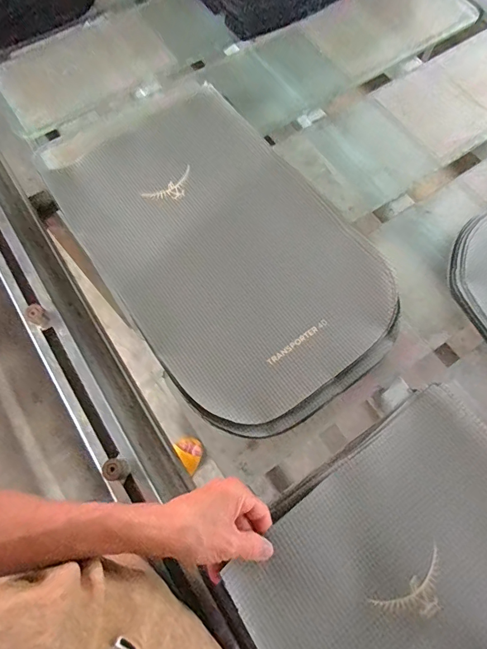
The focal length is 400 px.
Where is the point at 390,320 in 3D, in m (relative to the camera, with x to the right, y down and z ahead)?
(0.198, -0.005, 0.542)

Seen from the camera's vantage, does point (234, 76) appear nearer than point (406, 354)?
No

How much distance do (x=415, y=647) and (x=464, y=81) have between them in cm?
85.2

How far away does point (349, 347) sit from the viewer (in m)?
0.532

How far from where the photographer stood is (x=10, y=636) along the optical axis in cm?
19.8

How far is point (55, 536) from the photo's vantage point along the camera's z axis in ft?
1.088

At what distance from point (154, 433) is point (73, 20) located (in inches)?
31.39

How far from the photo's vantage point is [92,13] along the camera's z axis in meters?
0.773

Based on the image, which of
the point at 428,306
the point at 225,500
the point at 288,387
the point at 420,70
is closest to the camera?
the point at 225,500

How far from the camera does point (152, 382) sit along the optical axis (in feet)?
4.111

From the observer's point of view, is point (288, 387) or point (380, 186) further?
point (380, 186)

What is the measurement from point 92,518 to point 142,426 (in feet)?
0.619

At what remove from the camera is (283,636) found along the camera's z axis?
38.8 centimetres

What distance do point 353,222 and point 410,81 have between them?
1.068 feet

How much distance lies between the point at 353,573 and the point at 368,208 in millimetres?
504

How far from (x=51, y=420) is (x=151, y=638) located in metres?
1.094

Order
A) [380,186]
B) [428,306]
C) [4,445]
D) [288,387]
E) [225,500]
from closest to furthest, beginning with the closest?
1. [225,500]
2. [288,387]
3. [428,306]
4. [380,186]
5. [4,445]

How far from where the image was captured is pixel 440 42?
29.47 inches

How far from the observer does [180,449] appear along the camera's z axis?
3.851ft

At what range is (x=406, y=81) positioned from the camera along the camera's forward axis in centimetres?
72.6

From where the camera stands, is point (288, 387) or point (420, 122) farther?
point (420, 122)

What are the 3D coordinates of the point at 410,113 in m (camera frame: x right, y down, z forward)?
(0.293, -0.370, 0.701)

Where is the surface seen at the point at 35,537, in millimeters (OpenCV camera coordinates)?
(-170, 174, 327)
